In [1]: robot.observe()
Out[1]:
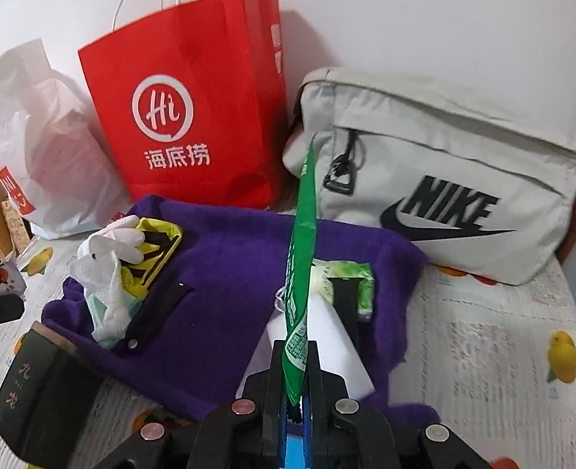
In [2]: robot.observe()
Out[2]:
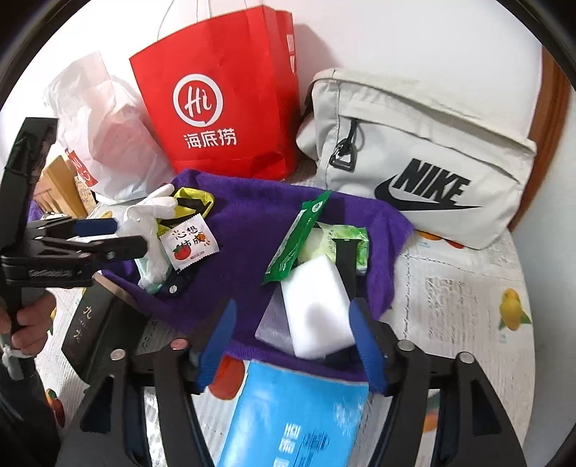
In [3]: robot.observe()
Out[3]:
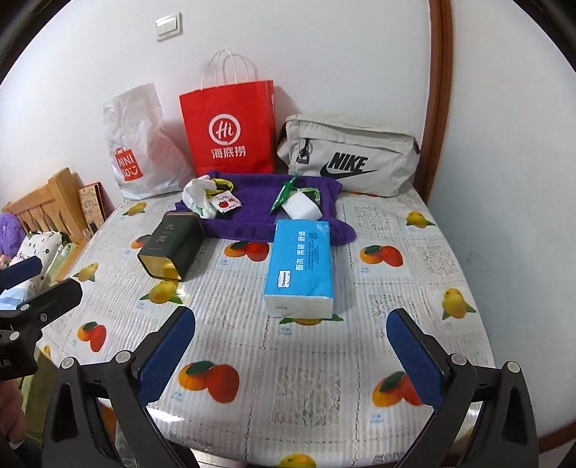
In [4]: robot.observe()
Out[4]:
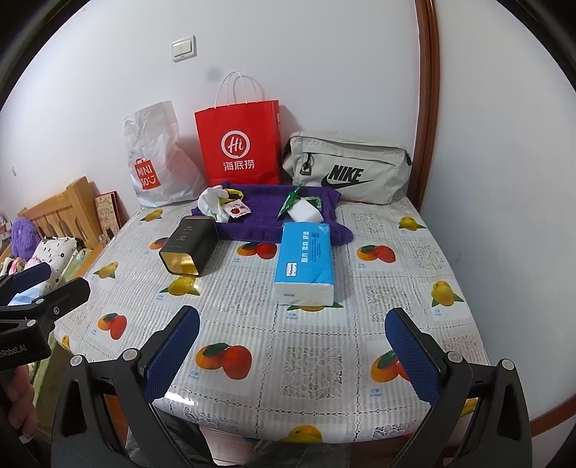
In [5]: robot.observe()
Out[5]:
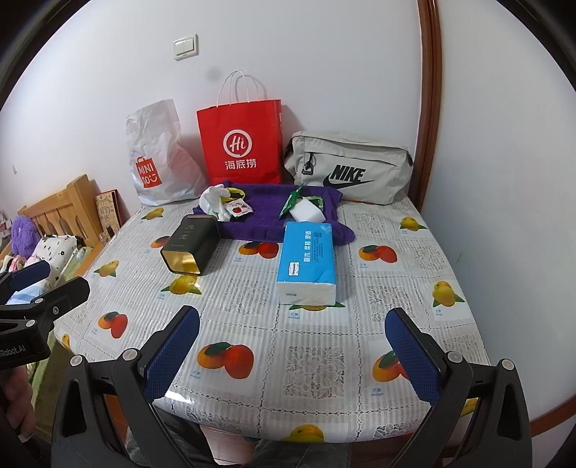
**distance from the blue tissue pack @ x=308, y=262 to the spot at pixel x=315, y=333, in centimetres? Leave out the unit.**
10.9

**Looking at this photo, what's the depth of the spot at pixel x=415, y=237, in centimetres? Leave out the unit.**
47.9

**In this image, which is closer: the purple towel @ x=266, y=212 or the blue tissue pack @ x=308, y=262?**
blue tissue pack

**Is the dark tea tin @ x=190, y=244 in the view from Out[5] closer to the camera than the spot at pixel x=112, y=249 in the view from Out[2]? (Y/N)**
N

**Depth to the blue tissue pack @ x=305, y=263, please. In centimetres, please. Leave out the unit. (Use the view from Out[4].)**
33.9

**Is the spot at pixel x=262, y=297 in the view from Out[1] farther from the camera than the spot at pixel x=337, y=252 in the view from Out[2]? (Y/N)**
Y

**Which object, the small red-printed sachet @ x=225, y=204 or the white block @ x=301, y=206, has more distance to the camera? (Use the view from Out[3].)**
small red-printed sachet

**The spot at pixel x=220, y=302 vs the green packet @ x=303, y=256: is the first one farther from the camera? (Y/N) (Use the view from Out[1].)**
Y

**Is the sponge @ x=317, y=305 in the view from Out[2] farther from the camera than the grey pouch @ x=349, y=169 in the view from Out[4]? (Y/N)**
N

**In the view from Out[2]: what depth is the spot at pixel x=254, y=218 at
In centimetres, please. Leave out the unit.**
29.8

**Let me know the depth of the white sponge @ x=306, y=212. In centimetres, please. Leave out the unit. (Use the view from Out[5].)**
46.9

